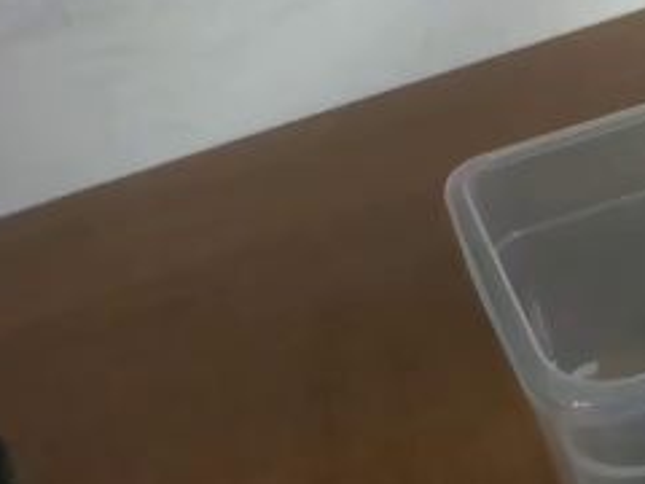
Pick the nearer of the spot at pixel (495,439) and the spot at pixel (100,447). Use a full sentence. Comparing how far the spot at pixel (495,439) and the spot at pixel (100,447) are from the camera, the nearer is the spot at pixel (495,439).
